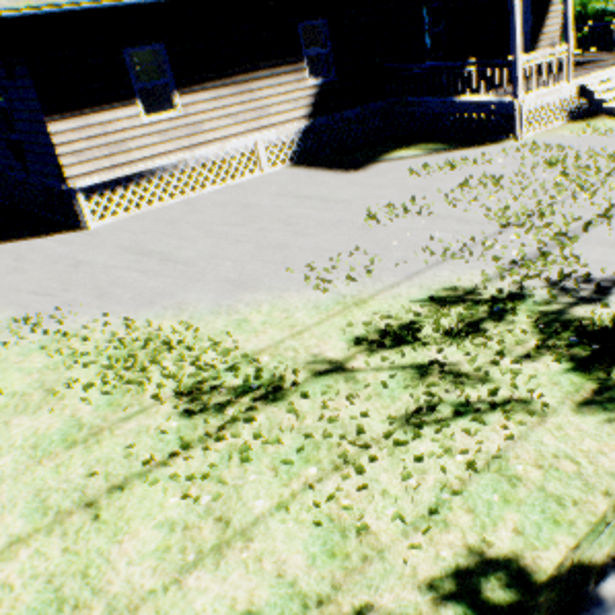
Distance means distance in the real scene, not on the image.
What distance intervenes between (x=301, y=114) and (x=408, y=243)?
8931 mm

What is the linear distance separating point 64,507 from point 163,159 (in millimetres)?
11874

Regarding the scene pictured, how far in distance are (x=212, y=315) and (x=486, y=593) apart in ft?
21.6

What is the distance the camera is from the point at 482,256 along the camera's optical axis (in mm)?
10284

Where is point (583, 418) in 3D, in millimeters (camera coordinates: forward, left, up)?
(5995, -2675, -1074)

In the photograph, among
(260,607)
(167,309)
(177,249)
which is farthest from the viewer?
(177,249)

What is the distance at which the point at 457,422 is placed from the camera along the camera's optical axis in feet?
20.9

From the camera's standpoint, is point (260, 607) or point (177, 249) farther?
point (177, 249)

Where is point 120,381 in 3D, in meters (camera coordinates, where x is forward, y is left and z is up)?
(8.64, 2.27, -0.95)

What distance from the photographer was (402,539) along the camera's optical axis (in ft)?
16.7

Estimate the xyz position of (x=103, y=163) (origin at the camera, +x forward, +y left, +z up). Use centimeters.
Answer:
(1615, 448, 322)

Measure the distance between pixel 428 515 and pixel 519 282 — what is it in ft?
15.8

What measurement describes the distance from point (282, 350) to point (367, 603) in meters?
4.37

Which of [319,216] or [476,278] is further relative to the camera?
[319,216]

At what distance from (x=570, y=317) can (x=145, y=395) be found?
5309 mm

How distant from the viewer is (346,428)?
6.69 metres

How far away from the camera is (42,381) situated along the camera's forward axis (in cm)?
914

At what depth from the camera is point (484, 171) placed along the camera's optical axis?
14869 millimetres

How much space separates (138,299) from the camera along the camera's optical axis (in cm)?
1137

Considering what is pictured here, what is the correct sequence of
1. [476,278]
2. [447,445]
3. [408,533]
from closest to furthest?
[408,533] < [447,445] < [476,278]

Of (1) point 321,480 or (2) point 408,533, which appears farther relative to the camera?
(1) point 321,480

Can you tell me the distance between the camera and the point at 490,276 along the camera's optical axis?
9.56 m

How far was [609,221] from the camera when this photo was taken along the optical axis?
1074 cm
